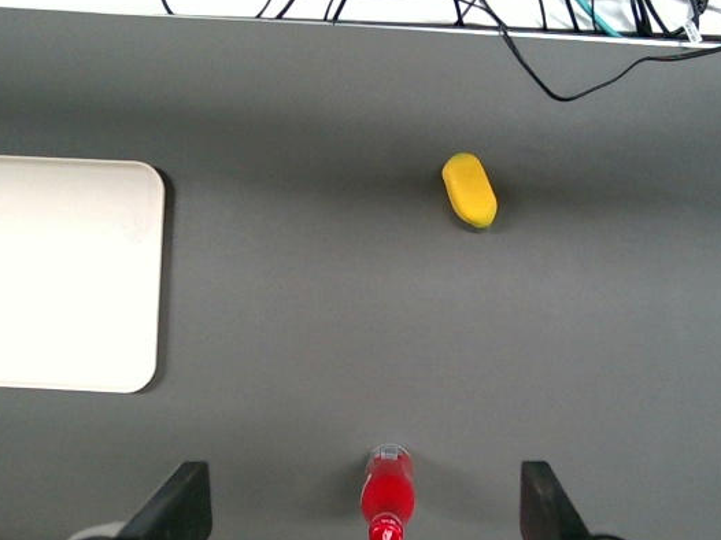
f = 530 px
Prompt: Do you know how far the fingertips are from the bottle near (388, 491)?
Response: 0.355 metres.

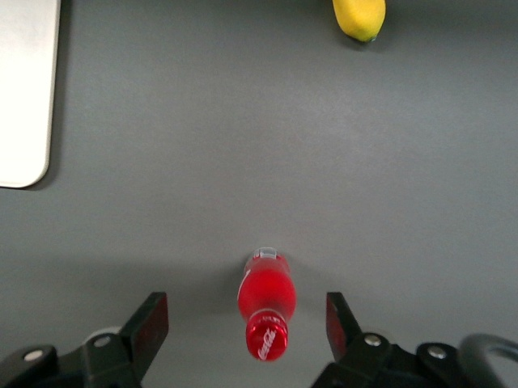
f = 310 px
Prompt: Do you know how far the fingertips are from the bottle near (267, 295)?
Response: 0.093 metres.

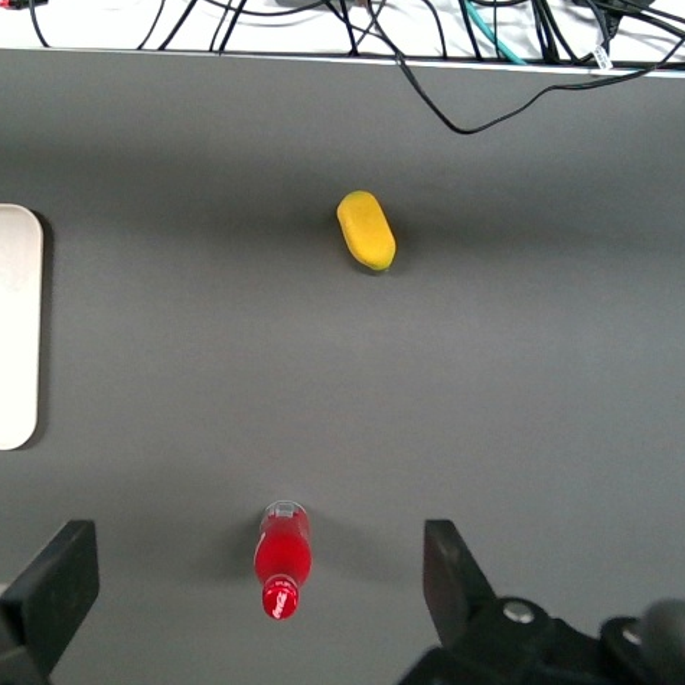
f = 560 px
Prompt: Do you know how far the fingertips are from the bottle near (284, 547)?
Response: 0.357 metres.

